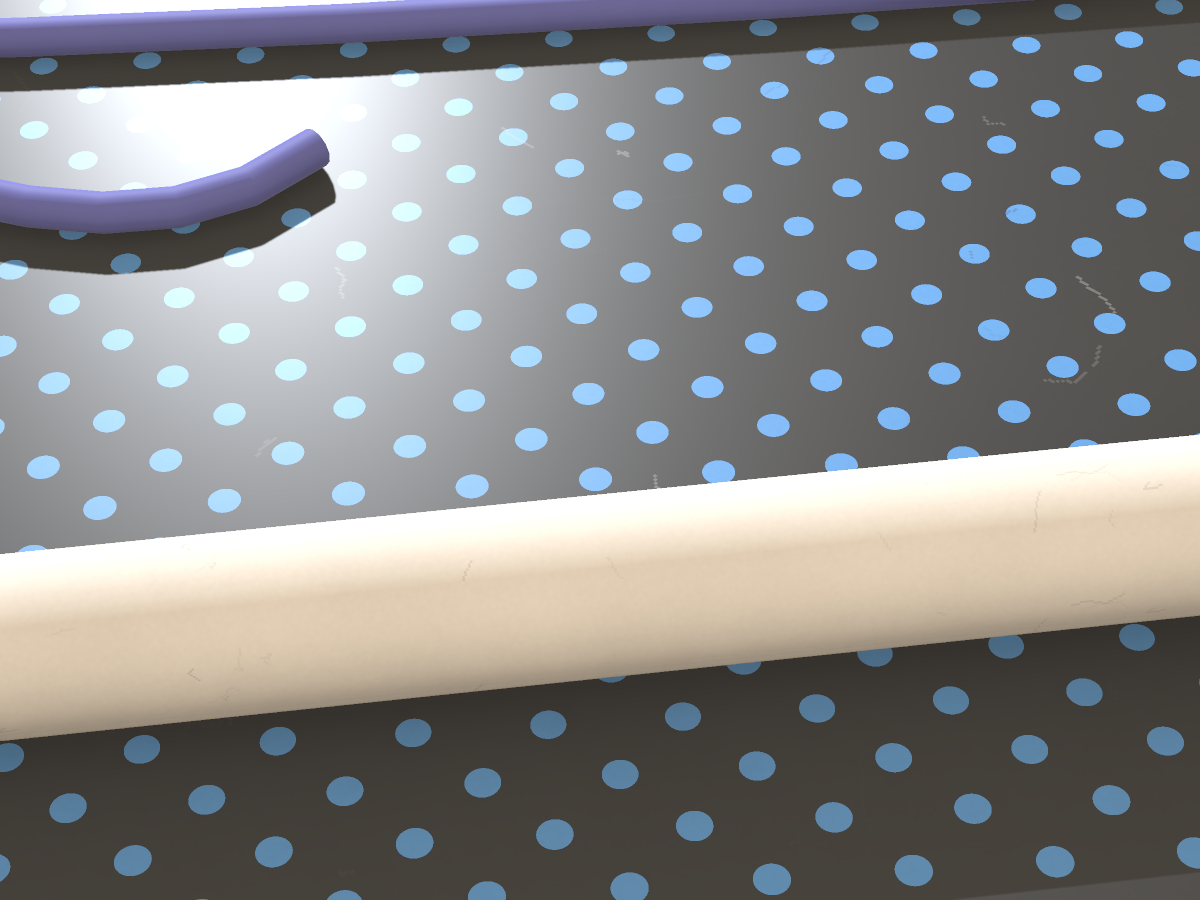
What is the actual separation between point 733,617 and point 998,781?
41 mm

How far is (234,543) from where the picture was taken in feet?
1.10

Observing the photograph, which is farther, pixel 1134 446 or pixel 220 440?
pixel 220 440

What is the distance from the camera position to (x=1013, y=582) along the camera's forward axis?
338mm

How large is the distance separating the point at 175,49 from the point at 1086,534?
0.20 m

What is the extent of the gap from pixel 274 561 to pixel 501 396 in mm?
68

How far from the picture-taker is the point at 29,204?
0.42 m

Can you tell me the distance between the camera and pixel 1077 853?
329 millimetres

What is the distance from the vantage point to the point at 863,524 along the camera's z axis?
1.106ft

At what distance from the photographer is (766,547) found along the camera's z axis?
33.5 cm

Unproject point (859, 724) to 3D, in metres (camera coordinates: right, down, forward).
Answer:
(0.035, 0.037, 0.345)

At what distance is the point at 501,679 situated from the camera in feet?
1.11

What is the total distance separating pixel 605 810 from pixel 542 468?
64mm

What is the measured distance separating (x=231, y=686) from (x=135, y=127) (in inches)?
5.56

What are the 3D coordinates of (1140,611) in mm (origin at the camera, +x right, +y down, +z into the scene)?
(73, 22, 344)

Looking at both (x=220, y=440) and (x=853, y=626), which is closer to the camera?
(x=853, y=626)

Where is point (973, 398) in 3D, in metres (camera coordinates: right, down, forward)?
(0.057, -0.008, 0.389)

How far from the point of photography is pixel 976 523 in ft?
1.11

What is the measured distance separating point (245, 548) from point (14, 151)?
13.0 centimetres

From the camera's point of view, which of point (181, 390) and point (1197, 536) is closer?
point (1197, 536)

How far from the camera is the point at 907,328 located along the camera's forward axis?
0.40 m
